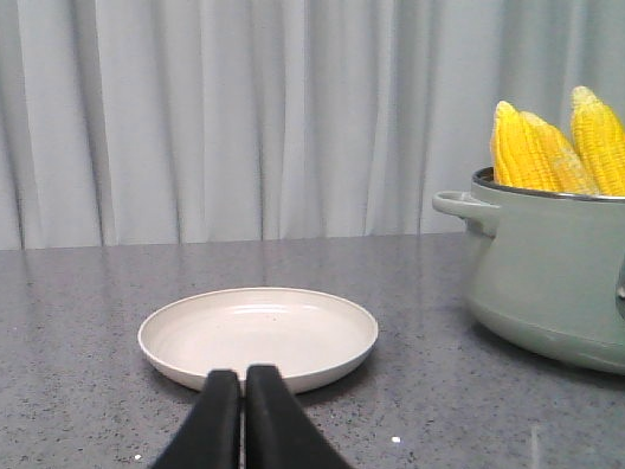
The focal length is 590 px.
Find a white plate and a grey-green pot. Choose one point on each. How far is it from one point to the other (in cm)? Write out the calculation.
White plate: at (313, 334), depth ≈ 51.1 cm
Grey-green pot: at (549, 255), depth ≈ 41.5 cm
Offset in the image plane ≈ 16.7 cm
Depth offset = 51.1 − 41.5 = 9.6 cm
Distance = √(offset in the image plane² + depth offset²) = √(16.7² + 9.6²) = 19.3 cm
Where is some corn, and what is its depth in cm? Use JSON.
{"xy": [601, 139], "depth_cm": 53.3}
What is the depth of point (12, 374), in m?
0.478
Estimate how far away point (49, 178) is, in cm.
87.5
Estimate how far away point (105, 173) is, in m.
0.886
